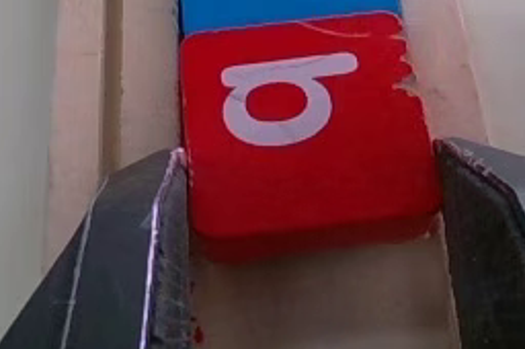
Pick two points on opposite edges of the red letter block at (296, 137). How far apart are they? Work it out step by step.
Physical size ≈ 2.9 cm
Opposite edges: (189, 150), (423, 122)
Apparent size = √((423 - 189)² + (150 - 122)²) = 236 px
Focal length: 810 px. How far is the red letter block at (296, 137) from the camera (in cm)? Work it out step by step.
Distance = focal length · physical size / apparent size = 810 · 2.9 / 236 = 10.0 cm
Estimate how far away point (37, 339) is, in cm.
6.6
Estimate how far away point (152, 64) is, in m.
0.123
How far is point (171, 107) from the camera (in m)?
0.120
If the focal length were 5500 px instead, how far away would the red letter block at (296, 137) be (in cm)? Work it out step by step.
Distance = focal length · physical size / apparent size = 5500 · 2.9 / 236 = 67.6 cm
